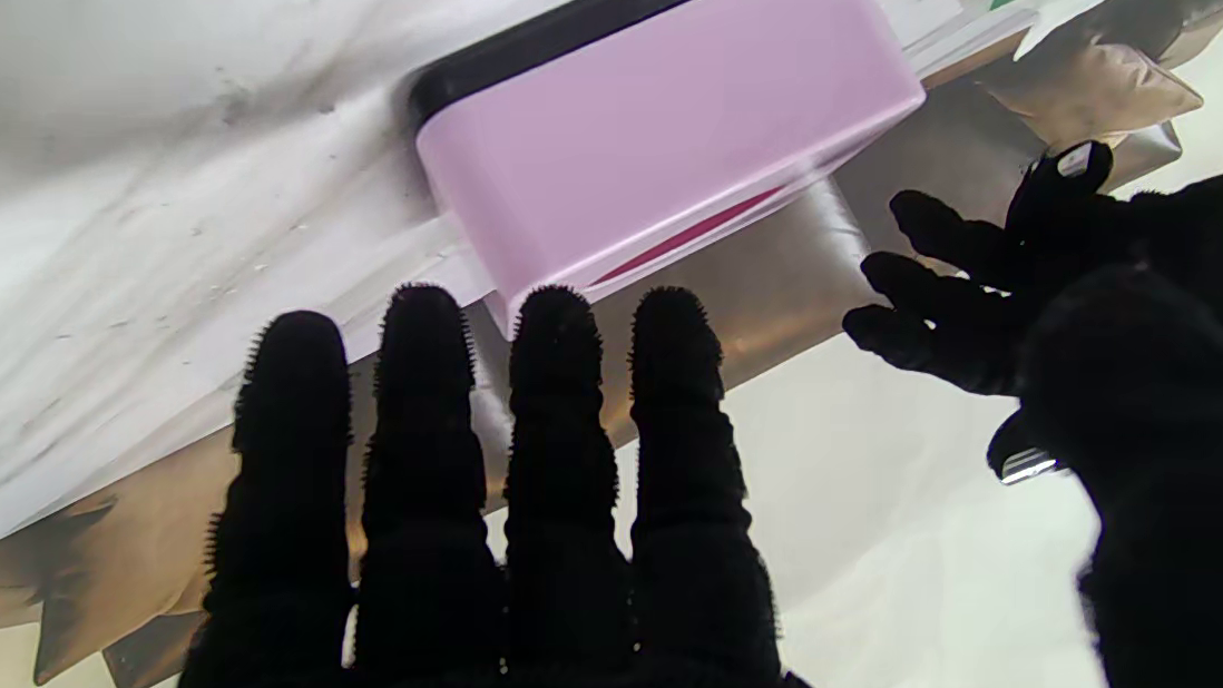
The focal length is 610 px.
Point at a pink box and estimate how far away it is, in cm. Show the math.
Pixel: (632, 124)
Opposite edges: (447, 211), (883, 17)
Apparent size = √((883 - 447)² + (211 - 17)²) = 477 px
Actual size ≈ 16.1 cm
Depth = focal length · actual size / apparent size = 610 · 16.1 / 477 = 20.6 cm
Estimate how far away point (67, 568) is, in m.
0.506
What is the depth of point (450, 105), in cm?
18.5
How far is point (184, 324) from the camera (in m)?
0.274
